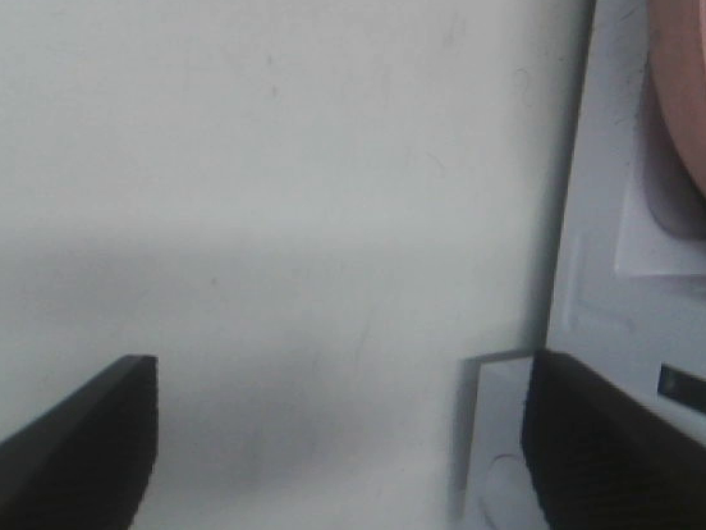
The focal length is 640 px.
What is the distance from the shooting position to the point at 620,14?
0.758 ft

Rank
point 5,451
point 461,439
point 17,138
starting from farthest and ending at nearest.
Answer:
point 461,439 → point 17,138 → point 5,451

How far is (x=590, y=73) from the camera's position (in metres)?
0.24

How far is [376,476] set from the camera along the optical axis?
273 mm

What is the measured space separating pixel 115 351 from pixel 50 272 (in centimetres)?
3.3

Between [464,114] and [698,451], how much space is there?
0.19 m

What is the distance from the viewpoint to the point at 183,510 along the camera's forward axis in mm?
234

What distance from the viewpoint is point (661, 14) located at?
20.3cm

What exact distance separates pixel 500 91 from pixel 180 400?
172 millimetres

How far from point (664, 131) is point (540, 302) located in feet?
0.31

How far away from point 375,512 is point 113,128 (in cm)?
18.7

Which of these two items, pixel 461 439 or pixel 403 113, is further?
pixel 461 439

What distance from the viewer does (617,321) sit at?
0.735 ft

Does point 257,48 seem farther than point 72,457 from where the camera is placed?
Yes

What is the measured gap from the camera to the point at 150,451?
4.54 inches

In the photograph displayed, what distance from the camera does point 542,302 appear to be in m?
0.30

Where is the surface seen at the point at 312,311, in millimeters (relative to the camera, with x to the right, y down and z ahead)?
(-15, 18, 242)

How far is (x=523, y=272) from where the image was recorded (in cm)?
28.8

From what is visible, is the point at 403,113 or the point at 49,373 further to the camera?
the point at 403,113

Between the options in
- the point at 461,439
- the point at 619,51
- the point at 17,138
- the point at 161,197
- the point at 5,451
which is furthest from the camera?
the point at 461,439

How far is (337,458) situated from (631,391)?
0.375 ft

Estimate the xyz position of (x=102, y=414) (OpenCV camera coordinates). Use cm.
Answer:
(-3.6, 2.2, 9.4)

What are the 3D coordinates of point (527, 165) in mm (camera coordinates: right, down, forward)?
(75, -43, 275)
